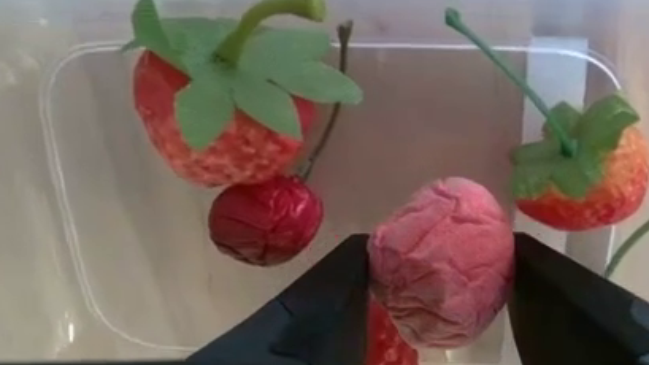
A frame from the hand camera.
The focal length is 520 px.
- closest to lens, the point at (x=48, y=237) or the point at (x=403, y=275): point at (x=403, y=275)
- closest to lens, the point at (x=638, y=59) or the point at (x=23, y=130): point at (x=638, y=59)
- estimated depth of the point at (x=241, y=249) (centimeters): 11
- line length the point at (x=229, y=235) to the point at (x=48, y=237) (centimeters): 8
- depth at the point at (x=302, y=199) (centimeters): 11
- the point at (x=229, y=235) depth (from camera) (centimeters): 11
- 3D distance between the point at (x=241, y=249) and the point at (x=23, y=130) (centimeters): 8
